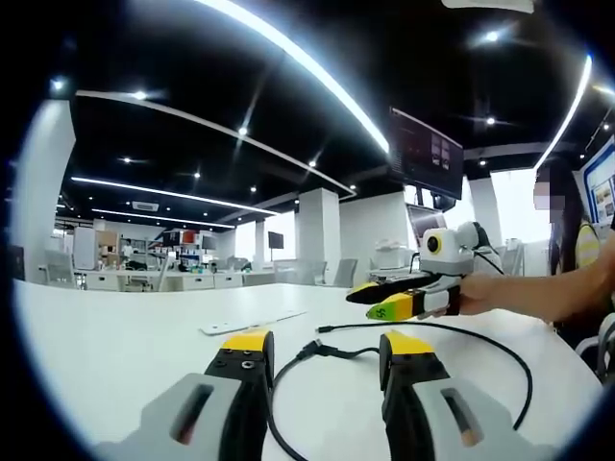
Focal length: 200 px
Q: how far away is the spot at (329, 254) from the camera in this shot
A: 4.32 m, roughly.
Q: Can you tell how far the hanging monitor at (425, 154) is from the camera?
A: Roughly 0.84 m.
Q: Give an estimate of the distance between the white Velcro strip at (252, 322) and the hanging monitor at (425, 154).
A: The distance is about 0.98 m.
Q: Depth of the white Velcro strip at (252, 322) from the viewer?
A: Roughly 0.42 m.
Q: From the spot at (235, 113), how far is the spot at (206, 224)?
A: Roughly 4.56 m in a straight line.
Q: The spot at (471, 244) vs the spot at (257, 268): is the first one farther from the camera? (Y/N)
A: N
